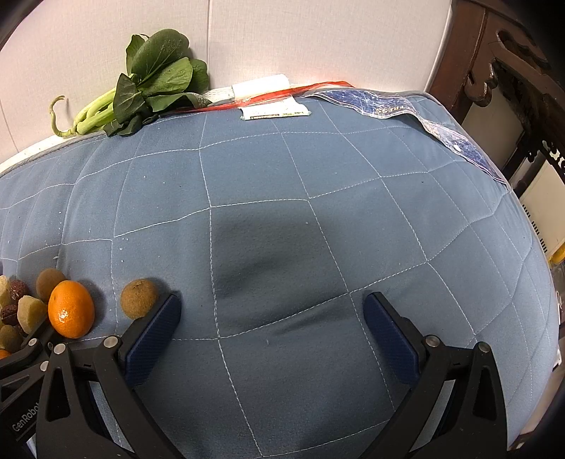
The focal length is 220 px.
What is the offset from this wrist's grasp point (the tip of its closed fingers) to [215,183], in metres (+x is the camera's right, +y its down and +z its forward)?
(-0.038, -0.069, 0.011)

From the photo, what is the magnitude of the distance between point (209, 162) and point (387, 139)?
0.587 feet

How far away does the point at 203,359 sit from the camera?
3.21 inches

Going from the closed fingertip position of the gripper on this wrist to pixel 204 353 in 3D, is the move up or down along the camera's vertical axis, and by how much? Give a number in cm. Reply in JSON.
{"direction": "down", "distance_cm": 1.8}

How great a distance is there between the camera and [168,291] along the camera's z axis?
9.8 centimetres

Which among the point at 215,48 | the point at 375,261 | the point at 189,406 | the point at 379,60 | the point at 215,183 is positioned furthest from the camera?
the point at 379,60

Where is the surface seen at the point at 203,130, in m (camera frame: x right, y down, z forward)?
(-0.062, -0.093, 0.178)

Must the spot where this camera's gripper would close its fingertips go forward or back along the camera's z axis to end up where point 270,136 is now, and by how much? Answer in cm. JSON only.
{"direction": "forward", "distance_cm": 4.7}

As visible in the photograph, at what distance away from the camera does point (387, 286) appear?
0.108 m

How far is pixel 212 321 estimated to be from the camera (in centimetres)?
9.3

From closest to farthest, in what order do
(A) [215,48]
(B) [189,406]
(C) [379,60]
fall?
(B) [189,406], (A) [215,48], (C) [379,60]

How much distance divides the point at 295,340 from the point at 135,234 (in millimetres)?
108

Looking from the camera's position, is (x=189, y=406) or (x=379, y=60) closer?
(x=189, y=406)

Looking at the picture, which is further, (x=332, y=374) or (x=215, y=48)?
(x=215, y=48)

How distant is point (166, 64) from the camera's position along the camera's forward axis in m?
0.164

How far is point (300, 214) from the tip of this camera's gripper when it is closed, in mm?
50

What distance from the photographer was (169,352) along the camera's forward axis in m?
0.081

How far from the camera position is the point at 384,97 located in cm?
23.4

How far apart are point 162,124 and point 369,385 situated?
266 mm

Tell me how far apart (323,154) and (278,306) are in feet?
0.416

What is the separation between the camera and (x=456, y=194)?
14.9 cm

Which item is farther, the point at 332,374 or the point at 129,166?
the point at 129,166

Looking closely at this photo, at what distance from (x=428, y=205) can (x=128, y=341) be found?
0.683ft

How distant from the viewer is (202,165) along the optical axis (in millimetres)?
149

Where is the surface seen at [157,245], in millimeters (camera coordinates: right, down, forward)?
(-65, 8, 112)

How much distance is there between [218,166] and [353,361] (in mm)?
149

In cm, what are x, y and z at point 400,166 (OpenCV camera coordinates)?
(11.9, -6.0, 16.7)
